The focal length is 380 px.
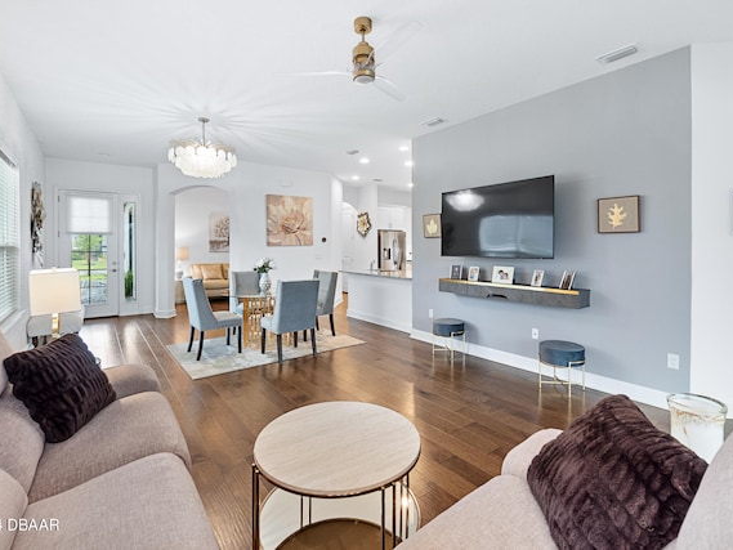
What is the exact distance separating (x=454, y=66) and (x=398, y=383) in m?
2.88

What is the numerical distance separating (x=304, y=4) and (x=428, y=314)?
3.81 meters

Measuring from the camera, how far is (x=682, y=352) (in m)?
2.99

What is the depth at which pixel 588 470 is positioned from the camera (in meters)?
1.06

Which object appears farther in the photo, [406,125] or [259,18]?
[406,125]

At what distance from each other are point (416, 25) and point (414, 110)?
159 cm

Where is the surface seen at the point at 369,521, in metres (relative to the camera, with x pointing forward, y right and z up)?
(1.72, 0.01, -1.11)

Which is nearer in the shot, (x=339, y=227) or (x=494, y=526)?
(x=494, y=526)

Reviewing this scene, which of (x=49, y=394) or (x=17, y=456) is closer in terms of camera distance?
(x=17, y=456)

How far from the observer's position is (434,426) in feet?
9.13

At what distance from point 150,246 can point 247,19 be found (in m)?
5.81

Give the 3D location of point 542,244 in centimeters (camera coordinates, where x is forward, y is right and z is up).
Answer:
(370, 172, 30)

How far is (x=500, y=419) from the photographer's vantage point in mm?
2901

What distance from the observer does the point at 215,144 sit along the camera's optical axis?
4.48m

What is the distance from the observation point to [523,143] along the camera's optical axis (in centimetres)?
402

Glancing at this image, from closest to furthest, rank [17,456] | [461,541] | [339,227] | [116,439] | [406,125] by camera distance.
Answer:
[461,541]
[17,456]
[116,439]
[406,125]
[339,227]

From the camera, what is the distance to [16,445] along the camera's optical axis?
1.40 m

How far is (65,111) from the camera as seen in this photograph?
425 centimetres

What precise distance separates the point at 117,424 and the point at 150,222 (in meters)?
6.40

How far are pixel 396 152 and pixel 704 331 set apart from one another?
4.49 metres

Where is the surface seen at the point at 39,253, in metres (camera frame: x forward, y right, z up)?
(5.54, -4.75, 0.32)

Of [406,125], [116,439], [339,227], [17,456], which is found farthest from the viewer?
[339,227]

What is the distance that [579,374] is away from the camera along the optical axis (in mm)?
3633
